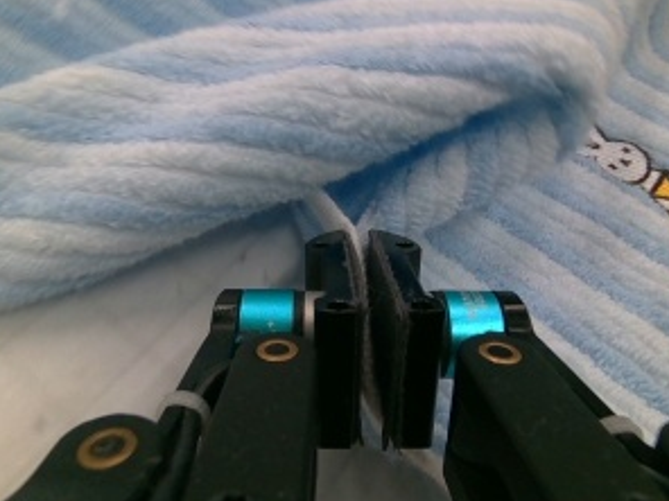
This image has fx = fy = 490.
**Where in the image can you see the towel?**
(283, 116)

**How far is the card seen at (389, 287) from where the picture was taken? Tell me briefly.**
I don't see any card in this image.

**For this image, determine the depth of the spot at pixel (148, 389). Tell me briefly.**
Around 9.0 cm.

